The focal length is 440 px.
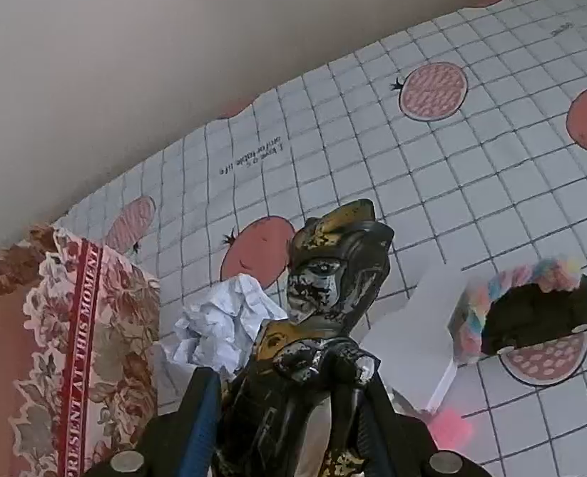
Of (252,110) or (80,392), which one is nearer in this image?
(80,392)

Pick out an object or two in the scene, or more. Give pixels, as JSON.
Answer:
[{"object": "pastel fluffy band", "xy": [501, 289]}]

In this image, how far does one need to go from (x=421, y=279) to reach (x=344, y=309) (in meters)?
0.15

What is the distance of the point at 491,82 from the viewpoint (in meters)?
0.33

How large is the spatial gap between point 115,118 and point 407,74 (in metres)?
0.36

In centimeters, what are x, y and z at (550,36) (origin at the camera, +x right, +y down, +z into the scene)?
(23.5, -18.7, 32.0)

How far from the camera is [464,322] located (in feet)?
0.70

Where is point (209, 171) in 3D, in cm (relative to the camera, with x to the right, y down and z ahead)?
(-8.3, -6.7, 42.8)

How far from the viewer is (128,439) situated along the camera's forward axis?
27.4cm

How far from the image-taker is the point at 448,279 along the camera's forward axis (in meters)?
0.25

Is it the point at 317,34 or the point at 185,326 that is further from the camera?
the point at 317,34

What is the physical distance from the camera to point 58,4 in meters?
0.38

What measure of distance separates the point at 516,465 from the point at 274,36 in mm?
462

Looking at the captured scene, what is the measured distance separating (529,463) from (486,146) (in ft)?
0.72

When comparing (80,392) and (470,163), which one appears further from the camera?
(470,163)

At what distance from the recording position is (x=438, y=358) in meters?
0.22

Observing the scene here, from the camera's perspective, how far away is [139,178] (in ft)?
1.58

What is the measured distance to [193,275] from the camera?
0.37 metres
